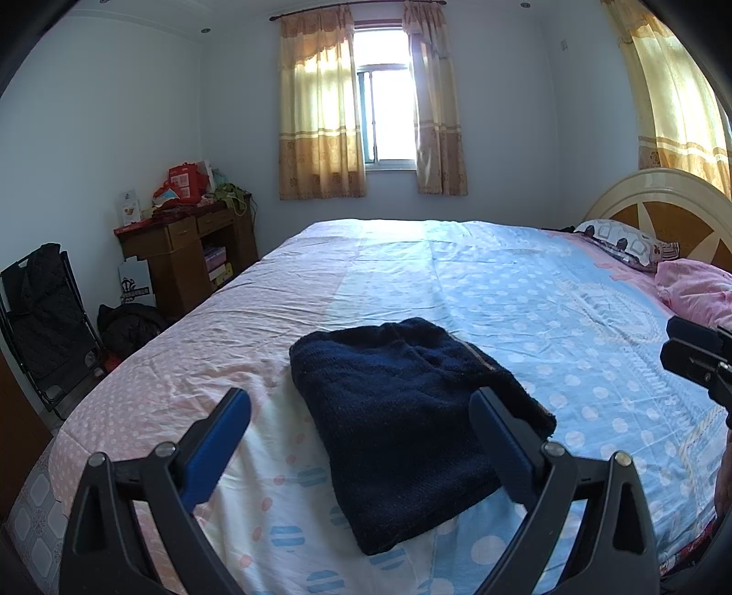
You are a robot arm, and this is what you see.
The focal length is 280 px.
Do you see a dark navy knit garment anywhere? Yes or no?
Yes.

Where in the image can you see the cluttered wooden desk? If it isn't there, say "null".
column 183, row 247

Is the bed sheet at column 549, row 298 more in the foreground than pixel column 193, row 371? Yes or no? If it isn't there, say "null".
No.

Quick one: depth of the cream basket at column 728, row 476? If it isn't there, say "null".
null

